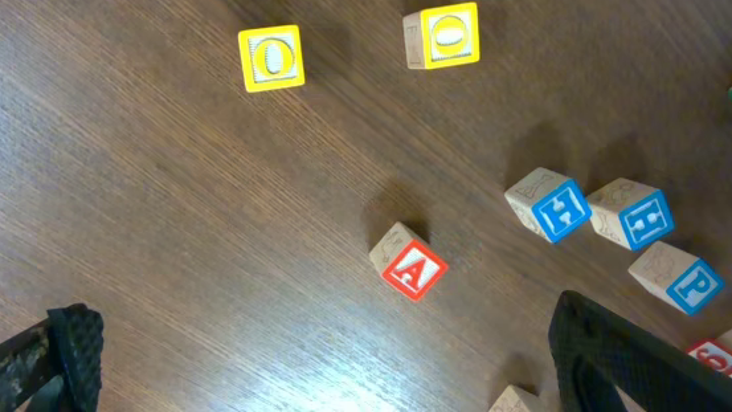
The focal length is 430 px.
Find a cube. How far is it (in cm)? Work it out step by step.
Location: (546, 199)
Endpoints: (529, 175), (570, 232)
Apparent size = √((570 − 529)² + (232 − 175)²) = 70 px
True size ≈ 4.1 cm
Distance = focal length × true size ÷ apparent size = 430 × 4.1 ÷ 70 = 25.2 cm
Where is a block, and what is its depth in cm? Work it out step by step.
Location: (440, 28)
Endpoints: (405, 42), (477, 31)
Apparent size = √((477 − 405)² + (42 − 31)²) = 73 px
True size ≈ 3.8 cm
Distance = focal length × true size ÷ apparent size = 430 × 3.8 ÷ 73 = 22.4 cm
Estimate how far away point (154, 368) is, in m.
0.285
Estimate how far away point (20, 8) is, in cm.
22.6
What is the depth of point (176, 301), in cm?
27.5
